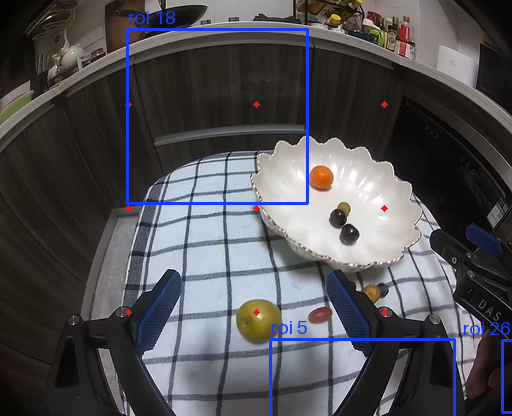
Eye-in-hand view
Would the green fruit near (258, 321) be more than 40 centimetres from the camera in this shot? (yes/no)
no

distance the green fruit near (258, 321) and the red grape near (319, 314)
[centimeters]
8 centimetres

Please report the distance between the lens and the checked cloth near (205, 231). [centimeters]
30 centimetres

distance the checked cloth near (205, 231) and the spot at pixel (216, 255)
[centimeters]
5 centimetres

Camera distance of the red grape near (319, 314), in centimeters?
20 centimetres

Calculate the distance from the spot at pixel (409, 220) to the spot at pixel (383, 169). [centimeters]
12 centimetres

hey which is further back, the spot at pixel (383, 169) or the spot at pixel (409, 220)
the spot at pixel (383, 169)

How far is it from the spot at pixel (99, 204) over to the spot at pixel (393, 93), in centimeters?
143 centimetres

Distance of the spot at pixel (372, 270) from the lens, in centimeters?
25 centimetres

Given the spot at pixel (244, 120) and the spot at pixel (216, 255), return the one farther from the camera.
the spot at pixel (244, 120)

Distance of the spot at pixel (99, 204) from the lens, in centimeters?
75 centimetres

